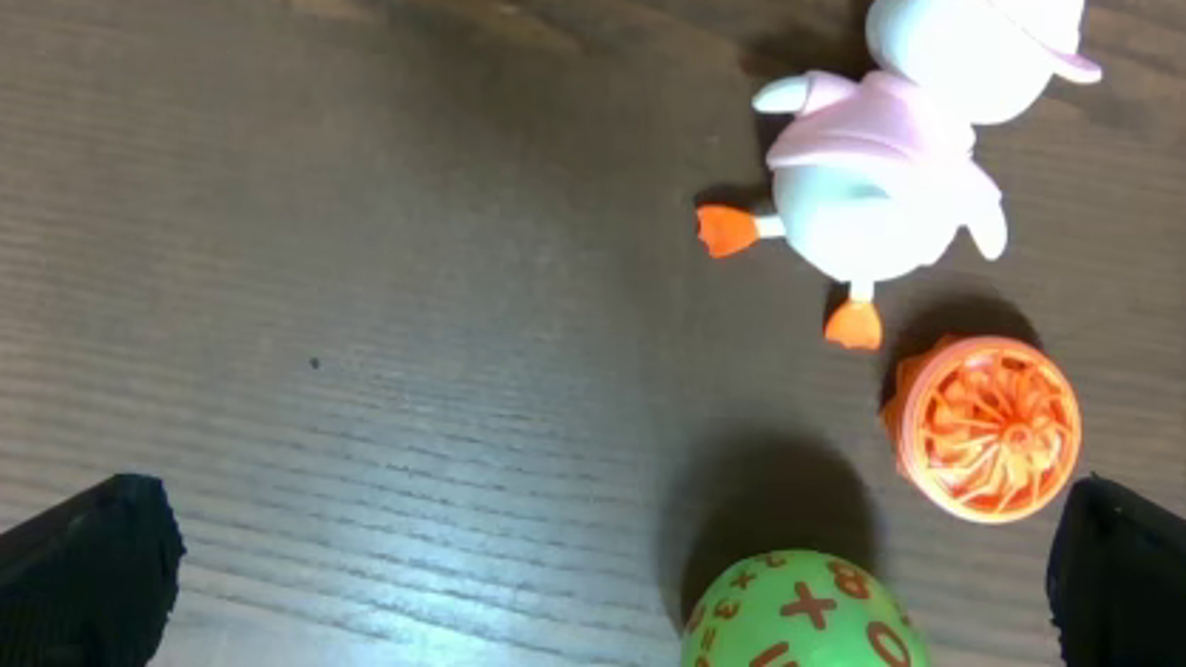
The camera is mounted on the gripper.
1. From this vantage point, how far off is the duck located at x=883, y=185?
23.3 centimeters.
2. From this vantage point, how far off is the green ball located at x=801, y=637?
22.0 centimeters.
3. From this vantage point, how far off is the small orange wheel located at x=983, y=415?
25.7 centimeters.
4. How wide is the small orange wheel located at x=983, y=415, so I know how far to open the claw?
5.3 centimeters.
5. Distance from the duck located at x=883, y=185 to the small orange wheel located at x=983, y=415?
7.7 centimeters.
